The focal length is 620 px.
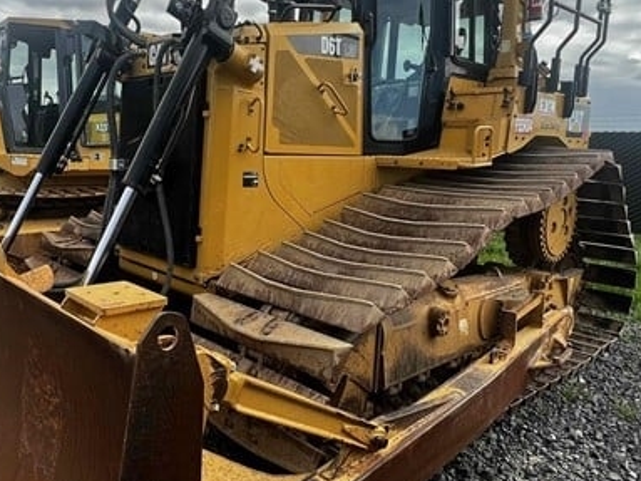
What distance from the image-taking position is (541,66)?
538 centimetres

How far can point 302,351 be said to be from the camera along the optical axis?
8.57 feet

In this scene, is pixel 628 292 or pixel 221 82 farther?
pixel 628 292

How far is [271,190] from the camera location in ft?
11.2

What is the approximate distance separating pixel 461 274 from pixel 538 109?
1.48 metres

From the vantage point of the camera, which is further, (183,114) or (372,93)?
(372,93)

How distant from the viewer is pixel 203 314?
3.02m

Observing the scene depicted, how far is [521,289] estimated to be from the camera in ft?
13.2

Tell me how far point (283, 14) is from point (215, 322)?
195 cm

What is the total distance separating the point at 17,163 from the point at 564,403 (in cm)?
598

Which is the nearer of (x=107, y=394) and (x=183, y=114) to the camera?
(x=107, y=394)

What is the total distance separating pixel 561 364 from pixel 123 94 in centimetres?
337

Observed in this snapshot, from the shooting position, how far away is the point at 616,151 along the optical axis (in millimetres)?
13485

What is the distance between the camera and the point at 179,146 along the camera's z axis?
340 cm

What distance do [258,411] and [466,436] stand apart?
1.19m

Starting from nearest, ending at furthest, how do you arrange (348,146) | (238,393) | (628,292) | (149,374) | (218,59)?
1. (149,374)
2. (238,393)
3. (218,59)
4. (348,146)
5. (628,292)

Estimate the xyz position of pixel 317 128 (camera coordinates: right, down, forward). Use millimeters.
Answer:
(-25, -642, 3539)

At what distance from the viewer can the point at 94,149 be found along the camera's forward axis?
6990 millimetres

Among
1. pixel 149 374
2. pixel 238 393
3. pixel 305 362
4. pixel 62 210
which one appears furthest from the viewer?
pixel 62 210

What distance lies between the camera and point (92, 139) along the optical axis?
7007mm

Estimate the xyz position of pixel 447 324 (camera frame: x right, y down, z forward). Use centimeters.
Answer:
(64, 42, 328)

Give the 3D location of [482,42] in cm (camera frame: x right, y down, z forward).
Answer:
(114, -141, 452)

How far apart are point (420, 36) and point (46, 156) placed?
2617mm
